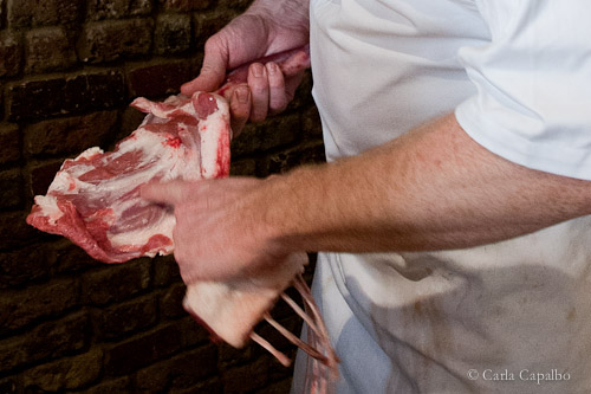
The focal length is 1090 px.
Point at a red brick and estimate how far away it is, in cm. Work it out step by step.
Location: (65, 95)
Edges: (6, 104), (124, 86)
Apparent size = √((124 - 6)² + (104 - 86)²) = 119 px
True size ≈ 20.5 cm
Distance = focal length · true size / apparent size = 1090 · 20.5 / 119 = 187.8 cm
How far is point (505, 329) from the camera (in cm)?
139.6
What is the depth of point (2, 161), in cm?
186.3
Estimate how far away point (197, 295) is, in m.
1.274
